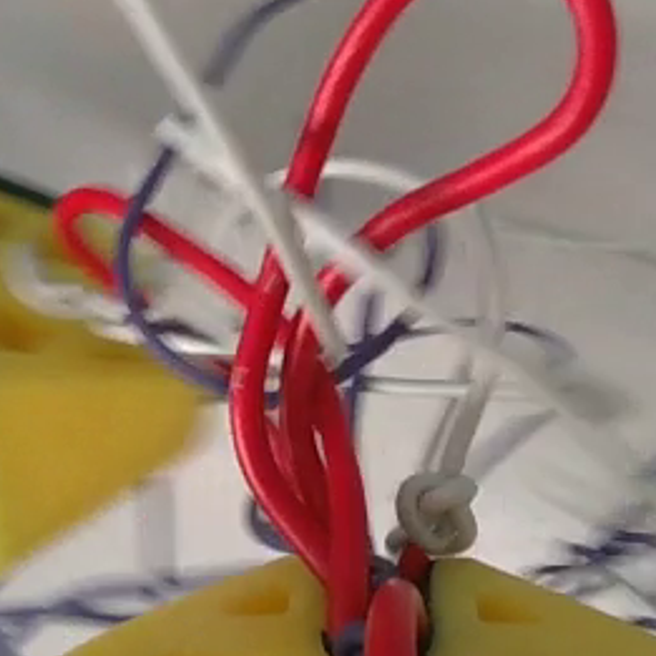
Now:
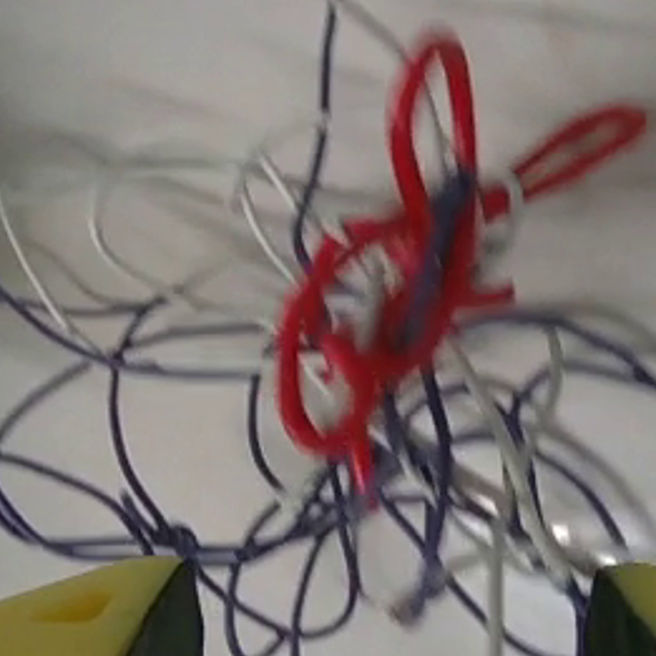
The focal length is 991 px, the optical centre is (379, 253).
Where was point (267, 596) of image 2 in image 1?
hidden
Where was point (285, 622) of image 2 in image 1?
out of view
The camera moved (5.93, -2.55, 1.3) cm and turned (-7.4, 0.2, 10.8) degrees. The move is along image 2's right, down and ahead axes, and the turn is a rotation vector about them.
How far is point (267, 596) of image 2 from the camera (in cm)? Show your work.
Same point in image 1: hidden, so can't triangulate
Depth ≈ 22.1 cm
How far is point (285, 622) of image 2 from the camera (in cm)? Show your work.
Same point in image 1: out of view, so can't triangulate
Depth ≈ 21.8 cm
